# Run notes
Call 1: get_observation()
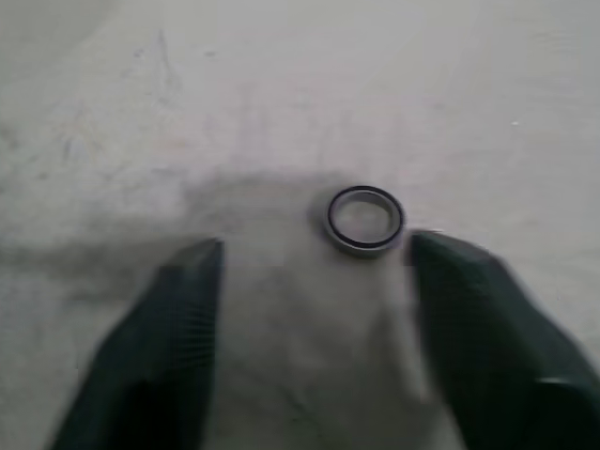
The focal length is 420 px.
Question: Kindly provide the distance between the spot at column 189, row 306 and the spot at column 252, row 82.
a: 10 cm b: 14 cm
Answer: a: 10 cm

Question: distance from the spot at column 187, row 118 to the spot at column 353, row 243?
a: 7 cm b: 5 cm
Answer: a: 7 cm

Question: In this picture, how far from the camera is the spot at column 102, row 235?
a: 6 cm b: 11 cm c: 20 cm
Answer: b: 11 cm

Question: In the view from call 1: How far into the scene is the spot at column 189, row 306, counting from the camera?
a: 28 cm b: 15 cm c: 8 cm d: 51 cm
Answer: c: 8 cm

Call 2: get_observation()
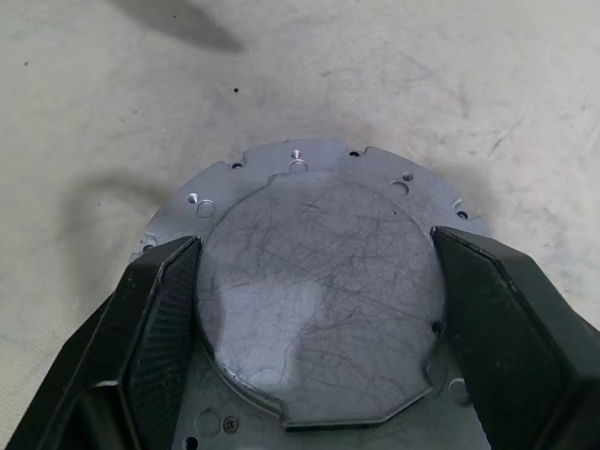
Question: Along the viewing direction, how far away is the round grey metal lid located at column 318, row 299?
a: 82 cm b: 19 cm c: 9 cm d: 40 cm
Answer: c: 9 cm

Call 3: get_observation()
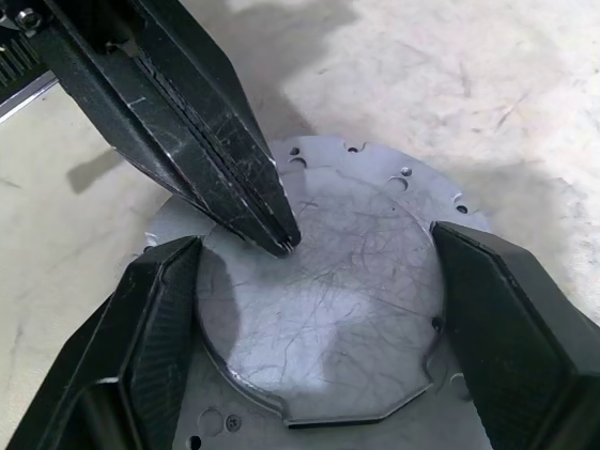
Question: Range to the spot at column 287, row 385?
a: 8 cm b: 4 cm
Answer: a: 8 cm

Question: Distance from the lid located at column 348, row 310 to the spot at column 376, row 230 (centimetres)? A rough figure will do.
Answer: 2 cm

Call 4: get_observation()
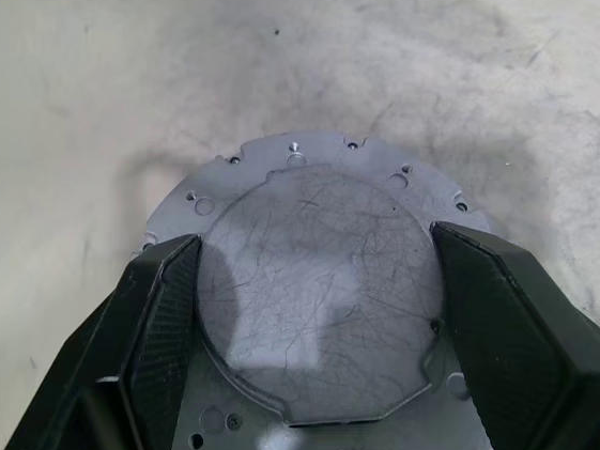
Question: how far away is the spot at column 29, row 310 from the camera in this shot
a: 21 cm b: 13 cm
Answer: b: 13 cm

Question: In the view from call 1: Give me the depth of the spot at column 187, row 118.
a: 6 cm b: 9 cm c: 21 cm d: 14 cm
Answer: d: 14 cm

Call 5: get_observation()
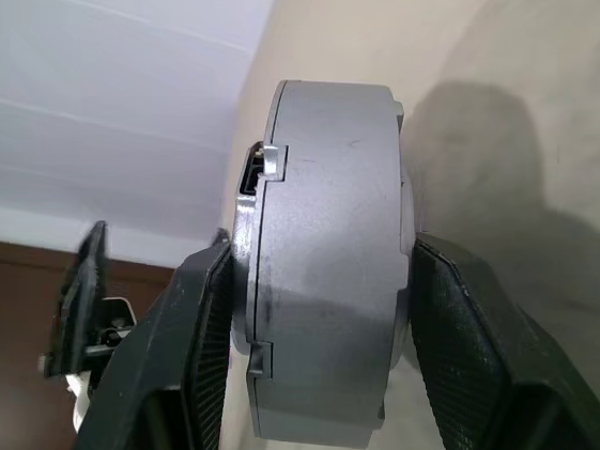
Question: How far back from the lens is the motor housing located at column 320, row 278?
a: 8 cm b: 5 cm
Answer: a: 8 cm

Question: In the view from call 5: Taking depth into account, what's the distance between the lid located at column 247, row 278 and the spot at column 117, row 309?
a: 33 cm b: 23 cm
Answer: b: 23 cm

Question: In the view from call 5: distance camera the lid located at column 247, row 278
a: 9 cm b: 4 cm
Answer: a: 9 cm

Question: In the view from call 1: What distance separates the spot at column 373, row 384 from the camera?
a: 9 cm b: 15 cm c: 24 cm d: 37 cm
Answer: a: 9 cm

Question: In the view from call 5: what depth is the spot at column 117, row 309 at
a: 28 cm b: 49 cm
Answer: a: 28 cm

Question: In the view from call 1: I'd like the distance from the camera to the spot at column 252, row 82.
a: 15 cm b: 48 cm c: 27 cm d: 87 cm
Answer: a: 15 cm

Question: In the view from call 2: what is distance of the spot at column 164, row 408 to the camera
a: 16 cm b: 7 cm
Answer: b: 7 cm

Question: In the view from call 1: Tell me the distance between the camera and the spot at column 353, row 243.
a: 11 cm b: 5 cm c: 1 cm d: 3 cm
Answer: a: 11 cm

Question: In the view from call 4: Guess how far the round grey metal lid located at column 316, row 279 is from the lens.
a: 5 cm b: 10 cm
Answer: b: 10 cm

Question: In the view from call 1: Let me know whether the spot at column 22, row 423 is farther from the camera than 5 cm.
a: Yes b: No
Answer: a: Yes

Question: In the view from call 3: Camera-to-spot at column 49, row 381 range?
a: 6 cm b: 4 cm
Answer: a: 6 cm

